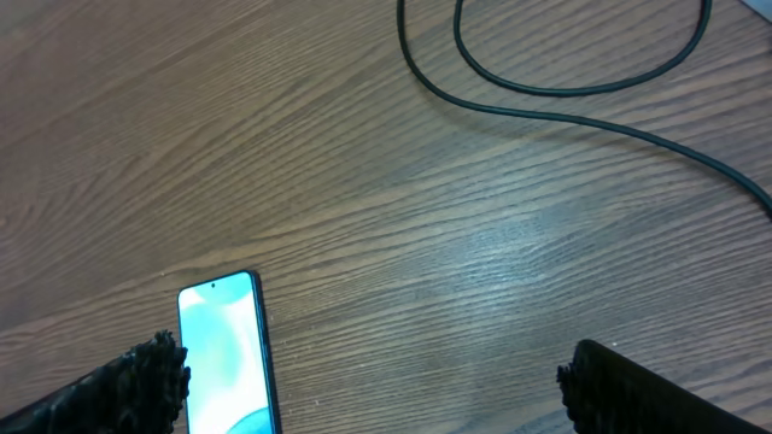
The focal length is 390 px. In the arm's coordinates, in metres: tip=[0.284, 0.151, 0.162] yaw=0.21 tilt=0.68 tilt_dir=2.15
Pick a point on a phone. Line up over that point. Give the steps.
Phone: pixel (232, 403)
Where the gripper would land: (458, 319)
Gap right in the picture: about -0.164 m
Gap up in the picture: about -0.063 m
Picture right, in the arm's axes = (cos(yaw), sin(yaw)) = (cos(0.21), sin(0.21)) = (0.978, 0.208)
Picture up, in the arm's axes = (-sin(yaw), cos(yaw)) = (-0.208, 0.978)
Move = gap right * picture right + gap up * picture up = -0.164 * (0.978, 0.208) + (-0.063) * (-0.208, 0.978) = (-0.147, -0.096) m
Goal = tip + move = (0.284, 0.151) + (-0.147, -0.096) = (0.137, 0.055) m
Distance to move = sqrt((-0.147)^2 + (-0.096)^2) = 0.176 m
Lined up already (within 0.02 m)? 0.176 >= 0.02, so no
